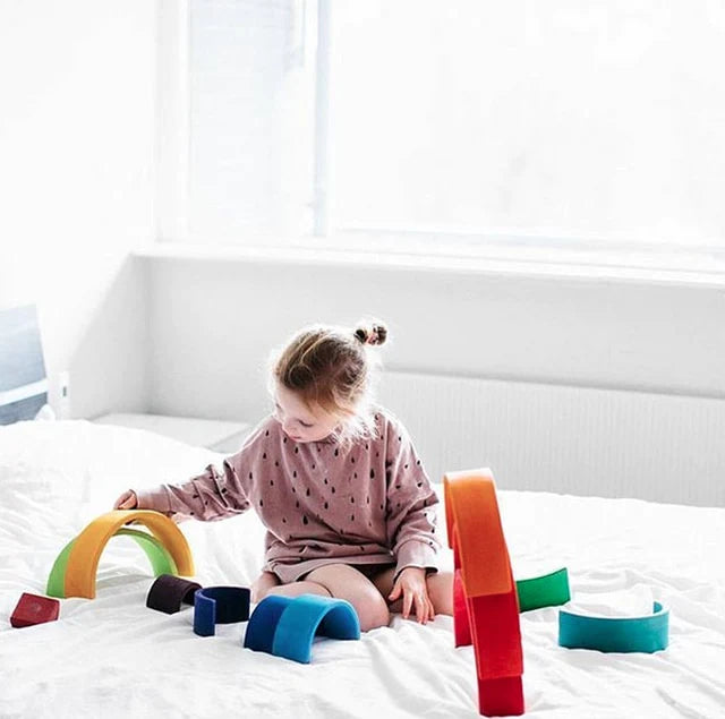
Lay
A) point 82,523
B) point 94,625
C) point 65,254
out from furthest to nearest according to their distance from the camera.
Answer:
point 65,254, point 82,523, point 94,625

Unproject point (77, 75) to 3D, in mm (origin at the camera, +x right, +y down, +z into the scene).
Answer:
(-747, -746, 3559)

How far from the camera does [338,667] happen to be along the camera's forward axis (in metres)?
1.84

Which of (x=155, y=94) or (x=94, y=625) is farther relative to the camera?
(x=155, y=94)

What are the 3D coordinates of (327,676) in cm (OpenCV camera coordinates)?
(-5, 42, 180)

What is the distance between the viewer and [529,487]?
12.1 ft

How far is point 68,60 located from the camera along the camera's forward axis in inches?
138

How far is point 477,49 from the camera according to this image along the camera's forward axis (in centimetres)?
382

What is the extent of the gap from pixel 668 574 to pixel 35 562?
3.50 ft

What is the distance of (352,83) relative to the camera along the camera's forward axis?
3.97 m

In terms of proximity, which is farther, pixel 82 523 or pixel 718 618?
pixel 82 523

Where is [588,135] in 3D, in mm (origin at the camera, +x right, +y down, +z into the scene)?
(630, -626, 3785)

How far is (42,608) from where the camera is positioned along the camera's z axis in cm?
205

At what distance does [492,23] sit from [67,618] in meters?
2.34

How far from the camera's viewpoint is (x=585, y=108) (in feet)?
12.4

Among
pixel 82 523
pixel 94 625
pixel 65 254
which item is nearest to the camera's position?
pixel 94 625

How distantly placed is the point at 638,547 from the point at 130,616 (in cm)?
92

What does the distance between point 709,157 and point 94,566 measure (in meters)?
2.26

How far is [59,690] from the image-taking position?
174cm

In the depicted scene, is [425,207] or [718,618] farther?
[425,207]

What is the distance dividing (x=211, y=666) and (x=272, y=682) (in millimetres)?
106

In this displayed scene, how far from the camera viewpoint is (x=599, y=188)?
381 centimetres

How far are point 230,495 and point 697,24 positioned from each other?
2093mm
